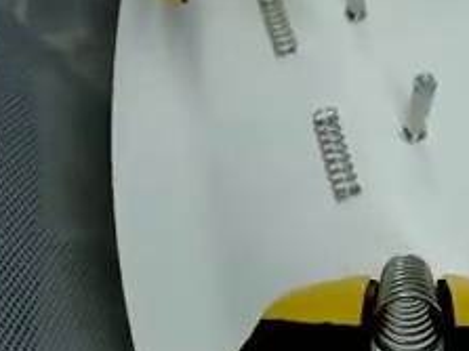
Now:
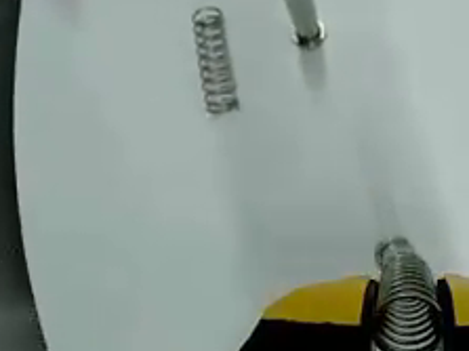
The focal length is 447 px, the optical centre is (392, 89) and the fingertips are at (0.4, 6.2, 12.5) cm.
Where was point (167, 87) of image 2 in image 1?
[290, 175]
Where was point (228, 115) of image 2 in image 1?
[351, 200]
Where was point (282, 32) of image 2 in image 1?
[390, 127]
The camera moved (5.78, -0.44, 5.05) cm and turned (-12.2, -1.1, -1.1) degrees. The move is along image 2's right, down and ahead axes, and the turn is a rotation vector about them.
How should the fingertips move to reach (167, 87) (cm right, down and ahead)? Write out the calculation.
In image 1: (290, 175)
Lens distortion: too large to triangulate
Estimated depth ≈ 20.3 cm
Right of the camera ≈ -11.2 cm
Down from the camera ≈ -0.1 cm
From the fingertips = (right, down, depth) - fingertips = (-11.2, -0.1, 20.3) - (0.4, 6.2, 12.5) = (-11.6, -6.3, 7.8) cm
Is that point where the fingertips would close? no
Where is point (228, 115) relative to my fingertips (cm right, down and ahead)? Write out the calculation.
In image 1: (351, 200)
Lens distortion: small
Without the rotation = (351, 200) rotated by (12.2, 1.1, 1.1) degrees = (360, 102)
Disparity in x = 360 - 228 = 132 px
Pixels from centre = 360 - 392 = -32 px
Depth = (focal length * move right - pixels from centre * move ahead) / disparity = (447 * 5.78 - (-32) * 5.05) / 132 = (2583.66 - (-161.6)) / 132 = 2745.26 / 132 = 20.8 cm
Right of the camera ≈ -8.0 cm
Down from the camera ≈ 1.3 cm
From the fingertips = (right, down, depth) - fingertips = (-8.0, 1.3, 20.8) - (0.4, 6.2, 12.5) = (-8.4, -4.9, 8.3) cm
Is that point where the fingertips would close? no
